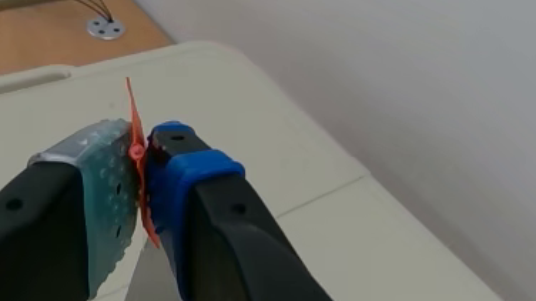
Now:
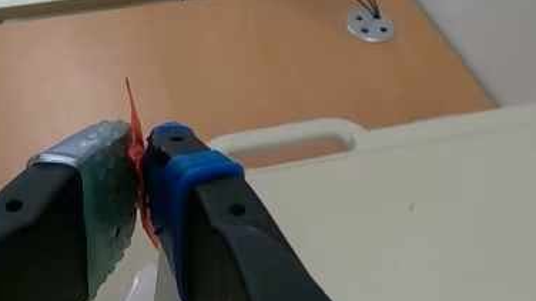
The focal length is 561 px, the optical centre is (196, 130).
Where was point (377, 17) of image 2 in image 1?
[110, 22]
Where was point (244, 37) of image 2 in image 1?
[2, 45]
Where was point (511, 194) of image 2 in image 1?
[173, 92]
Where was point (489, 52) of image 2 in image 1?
[191, 35]
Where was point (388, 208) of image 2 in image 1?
[93, 109]
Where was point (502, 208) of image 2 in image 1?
[168, 100]
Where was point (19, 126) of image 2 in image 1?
out of view
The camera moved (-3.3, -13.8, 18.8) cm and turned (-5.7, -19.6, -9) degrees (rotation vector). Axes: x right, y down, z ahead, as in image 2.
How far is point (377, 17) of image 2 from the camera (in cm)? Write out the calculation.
Same point in image 1: (110, 22)
Lens distortion: small
With the camera's turn undone = (110, 22) rotated by (5.7, 19.6, 9) degrees = (327, -36)
Shift in y = -36 - 17 = -53 px
Pixels from centre = -36 - 130 = -166 px
Depth = (focal length × move down - pixels from centre × move ahead) / shift = (561 × (-13.8) - (-166) × 18.8) / (-53) = (-7741.8 - (-3120.8)) / (-53) = -4621 / (-53) = 87.2 cm
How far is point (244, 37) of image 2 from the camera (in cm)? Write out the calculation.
Same point in image 1: (2, 45)
Lens distortion: small
With the camera's turn undone = (2, 45) rotated by (5.7, 19.6, 9) degrees = (218, -21)
Shift in y = -21 - 37 = -58 px
Pixels from centre = -21 - 130 = -151 px
Depth = (focal length × move down - pixels from centre × move ahead) / shift = (561 × (-13.8) - (-151) × 18.8) / (-58) = (-7741.8 - (-2838.8)) / (-58) = -4903 / (-58) = 84.5 cm
